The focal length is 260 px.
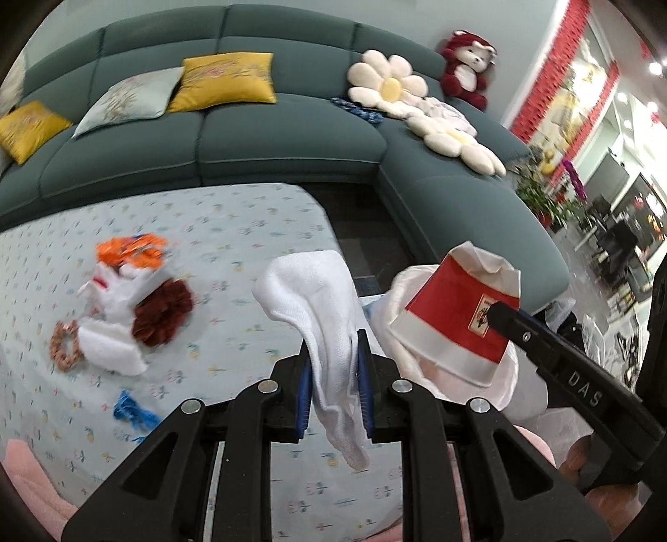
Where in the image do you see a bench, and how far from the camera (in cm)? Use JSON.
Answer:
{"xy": [217, 250], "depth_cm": 34.9}

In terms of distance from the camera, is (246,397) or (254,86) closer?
(246,397)

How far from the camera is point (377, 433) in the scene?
0.066 meters

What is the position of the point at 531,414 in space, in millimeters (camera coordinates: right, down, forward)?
(557, 406, 477)

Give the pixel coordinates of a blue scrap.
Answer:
(131, 411)

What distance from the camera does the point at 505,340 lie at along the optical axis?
14.1 cm

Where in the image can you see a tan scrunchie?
[65,346]

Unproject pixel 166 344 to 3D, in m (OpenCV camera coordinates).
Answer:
(-0.201, 0.087, 0.249)

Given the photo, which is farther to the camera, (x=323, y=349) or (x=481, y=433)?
(x=323, y=349)

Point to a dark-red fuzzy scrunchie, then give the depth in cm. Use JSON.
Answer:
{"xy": [163, 313], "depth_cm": 24.3}

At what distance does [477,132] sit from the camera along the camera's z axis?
3.936ft

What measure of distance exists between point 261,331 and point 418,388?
0.832ft

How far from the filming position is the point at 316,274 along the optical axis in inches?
4.89

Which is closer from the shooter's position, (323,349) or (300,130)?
(323,349)

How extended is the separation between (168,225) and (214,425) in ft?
1.280

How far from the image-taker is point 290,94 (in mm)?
1005

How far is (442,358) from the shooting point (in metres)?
0.148

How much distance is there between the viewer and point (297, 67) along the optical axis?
969mm

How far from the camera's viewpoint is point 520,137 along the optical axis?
1.360 m

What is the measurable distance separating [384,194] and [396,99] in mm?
710

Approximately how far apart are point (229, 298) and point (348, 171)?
0.770m
